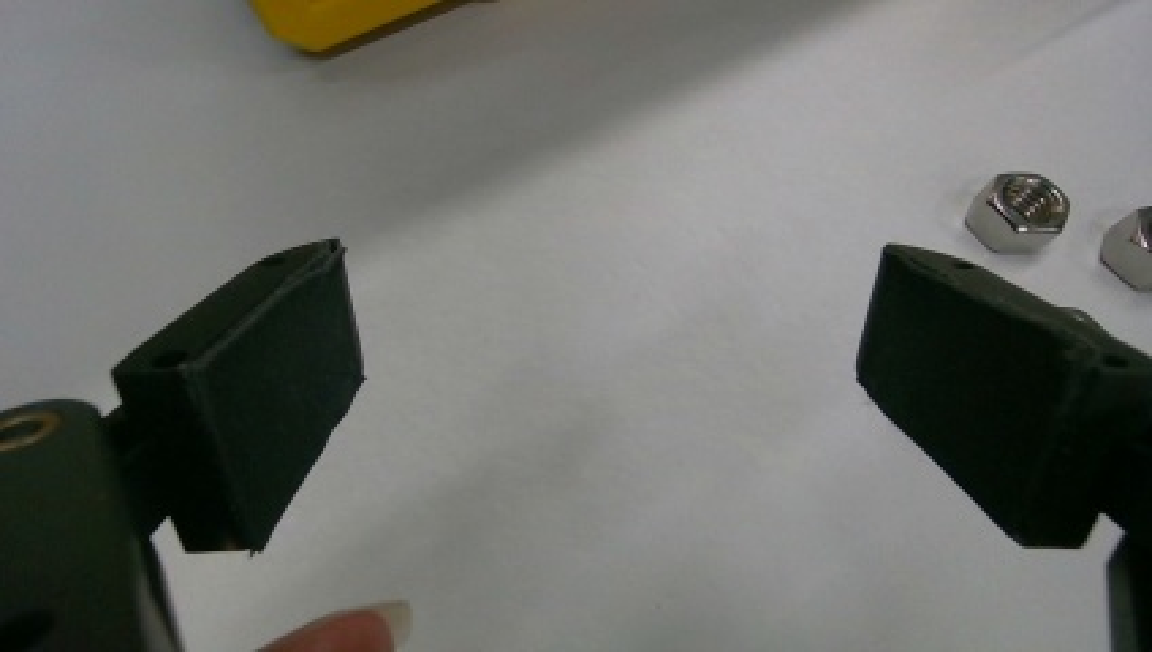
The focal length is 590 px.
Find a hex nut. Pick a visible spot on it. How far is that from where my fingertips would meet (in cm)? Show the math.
Where the fingertips would meet: at (602, 300), depth ~ 10.8 cm
Hex nut: at (1017, 213), depth ~ 16.6 cm
Forward = object depth - fingertip depth = 16.6 - 10.8 = 5.8 cm
Right of the fingertips ~ 12.1 cm
Down from the fingertips ~ -2.8 cm
Distance = sqrt(forward**2 + right**2 + down**2) = sqrt(5.8**2 + 12.1**2 + (-2.8)**2) = 13.7 cm
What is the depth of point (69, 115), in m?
0.202
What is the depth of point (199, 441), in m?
0.065
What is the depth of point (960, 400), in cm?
7.7
